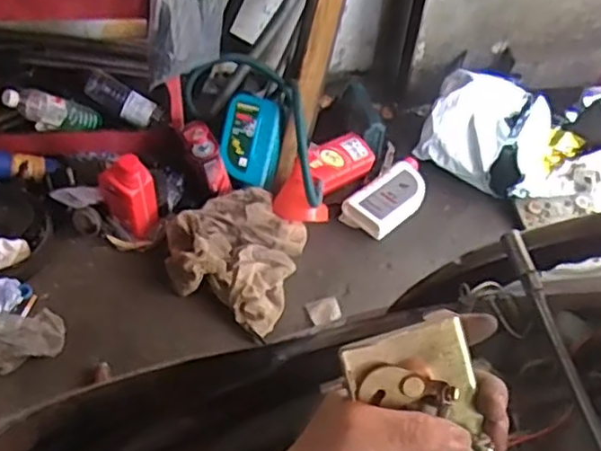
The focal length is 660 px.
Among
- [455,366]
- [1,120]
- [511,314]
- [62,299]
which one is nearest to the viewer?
[455,366]

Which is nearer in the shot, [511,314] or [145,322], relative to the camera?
[511,314]

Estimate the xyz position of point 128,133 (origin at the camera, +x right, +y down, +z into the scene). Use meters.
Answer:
(-0.375, -0.193, 1.464)

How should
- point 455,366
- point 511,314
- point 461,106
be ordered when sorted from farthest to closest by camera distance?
point 461,106 > point 511,314 > point 455,366

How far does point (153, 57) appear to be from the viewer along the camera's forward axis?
1.244 meters

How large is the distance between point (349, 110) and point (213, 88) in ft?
1.147

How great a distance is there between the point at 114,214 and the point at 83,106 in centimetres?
24.1

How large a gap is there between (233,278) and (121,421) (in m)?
0.780

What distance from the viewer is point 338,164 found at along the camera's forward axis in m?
1.529

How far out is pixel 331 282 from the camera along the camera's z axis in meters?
1.397

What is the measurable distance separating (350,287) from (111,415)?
3.020ft

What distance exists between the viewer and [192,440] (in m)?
0.646

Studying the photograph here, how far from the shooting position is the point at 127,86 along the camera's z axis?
1472 mm

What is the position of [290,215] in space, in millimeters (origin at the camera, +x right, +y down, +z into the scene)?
(-24, -17, 1432)

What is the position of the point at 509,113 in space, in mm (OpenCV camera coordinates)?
(494, -257, 1633)

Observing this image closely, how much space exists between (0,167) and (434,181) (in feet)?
3.149

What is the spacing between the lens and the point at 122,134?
4.815ft

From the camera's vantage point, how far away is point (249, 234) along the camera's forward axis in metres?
1.393

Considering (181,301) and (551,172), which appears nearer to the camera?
(181,301)

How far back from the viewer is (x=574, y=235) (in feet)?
1.632

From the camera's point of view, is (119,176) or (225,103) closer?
(119,176)

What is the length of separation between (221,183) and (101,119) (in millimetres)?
320

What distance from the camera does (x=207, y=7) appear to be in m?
1.267
